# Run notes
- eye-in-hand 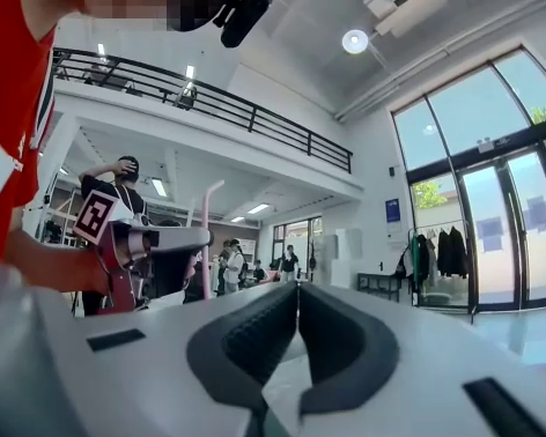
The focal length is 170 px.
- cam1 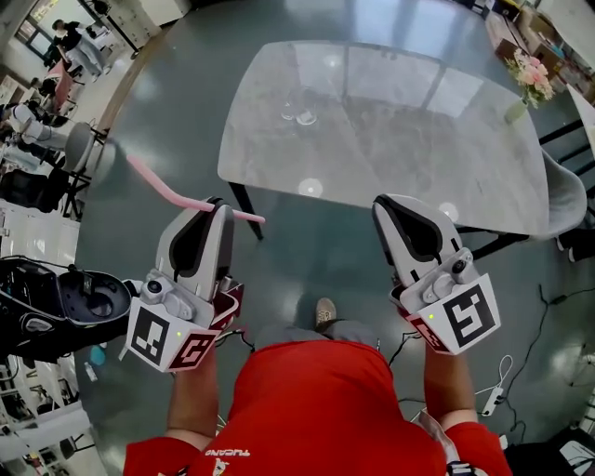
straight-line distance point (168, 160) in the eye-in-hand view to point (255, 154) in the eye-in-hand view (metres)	1.6
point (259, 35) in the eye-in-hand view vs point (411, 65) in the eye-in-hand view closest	point (411, 65) in the eye-in-hand view
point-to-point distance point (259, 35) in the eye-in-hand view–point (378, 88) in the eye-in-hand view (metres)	3.2
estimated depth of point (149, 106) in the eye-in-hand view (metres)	2.0
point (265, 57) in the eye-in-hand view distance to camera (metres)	3.2
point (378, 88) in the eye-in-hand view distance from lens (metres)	2.8
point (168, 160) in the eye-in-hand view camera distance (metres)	2.8
